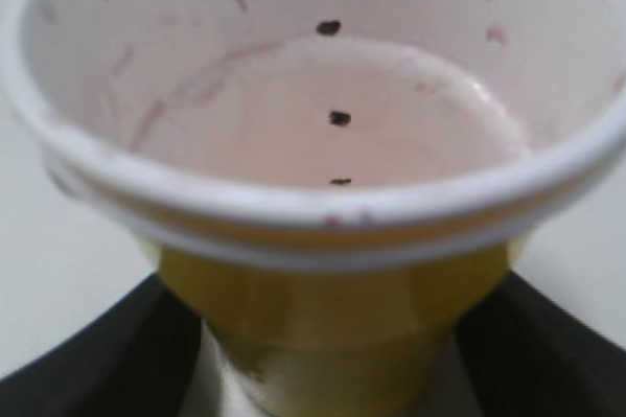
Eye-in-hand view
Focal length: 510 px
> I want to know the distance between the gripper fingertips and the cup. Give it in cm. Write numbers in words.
four centimetres
